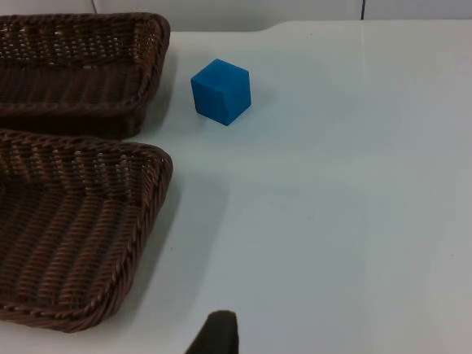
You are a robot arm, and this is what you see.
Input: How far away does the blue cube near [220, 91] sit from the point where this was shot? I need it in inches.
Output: 21.7 in.
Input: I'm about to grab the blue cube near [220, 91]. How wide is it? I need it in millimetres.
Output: 78 mm.
